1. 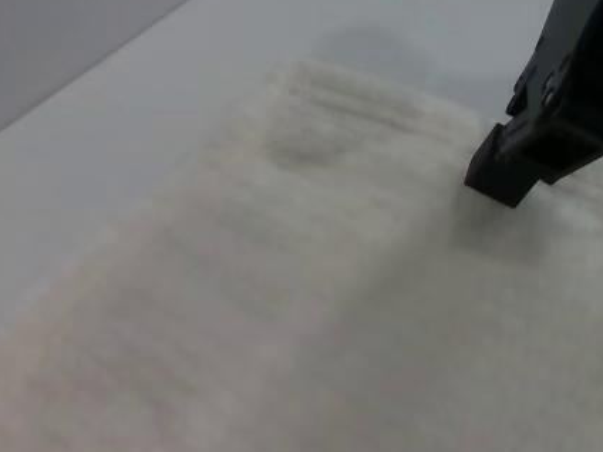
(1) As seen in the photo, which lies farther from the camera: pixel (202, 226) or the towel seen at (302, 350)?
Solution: Pixel (202, 226) is the farther one.
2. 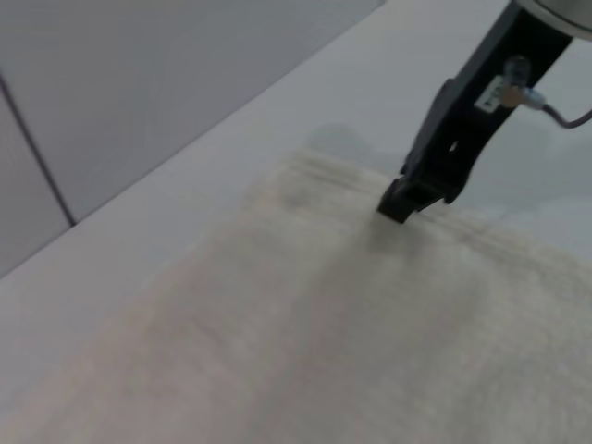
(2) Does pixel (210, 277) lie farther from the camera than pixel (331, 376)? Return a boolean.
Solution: true
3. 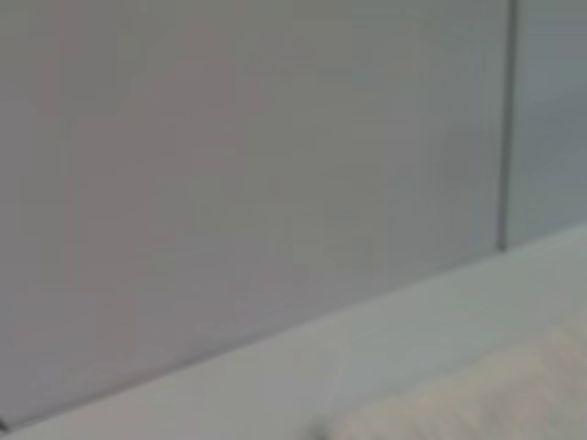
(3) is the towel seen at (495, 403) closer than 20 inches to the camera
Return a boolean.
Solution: true
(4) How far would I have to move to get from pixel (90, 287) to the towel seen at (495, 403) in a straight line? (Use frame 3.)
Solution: Roughly 10.0 inches.
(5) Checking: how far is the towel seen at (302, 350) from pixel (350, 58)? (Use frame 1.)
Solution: roughly 5.8 inches
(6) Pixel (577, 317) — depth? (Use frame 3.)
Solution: About 14.6 inches from the camera.
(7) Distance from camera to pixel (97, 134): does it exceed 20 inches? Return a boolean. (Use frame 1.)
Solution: false
